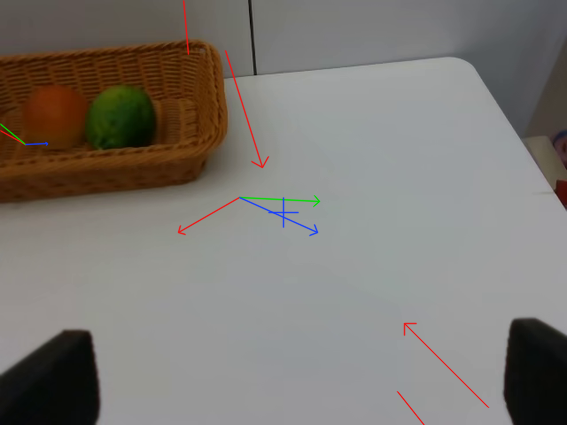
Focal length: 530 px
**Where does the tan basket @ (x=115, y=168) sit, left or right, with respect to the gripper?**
Left!

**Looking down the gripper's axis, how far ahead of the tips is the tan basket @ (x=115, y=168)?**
Approximately 36.1 centimeters.

